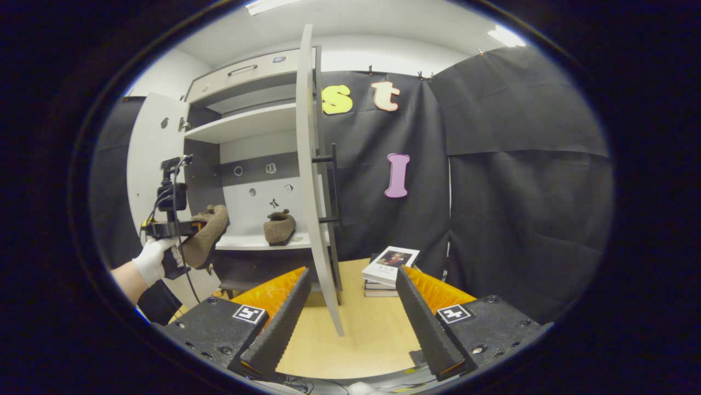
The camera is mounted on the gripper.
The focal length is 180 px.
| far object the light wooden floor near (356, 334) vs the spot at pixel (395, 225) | The spot at pixel (395, 225). |
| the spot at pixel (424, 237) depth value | 1159 mm. |
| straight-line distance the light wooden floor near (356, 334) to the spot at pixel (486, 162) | 1067 mm. |
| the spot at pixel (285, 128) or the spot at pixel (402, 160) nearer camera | The spot at pixel (285, 128). |
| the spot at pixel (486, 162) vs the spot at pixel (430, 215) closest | The spot at pixel (486, 162). |
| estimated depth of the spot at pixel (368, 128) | 1001 mm. |
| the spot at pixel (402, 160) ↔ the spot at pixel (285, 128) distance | 735 mm. |
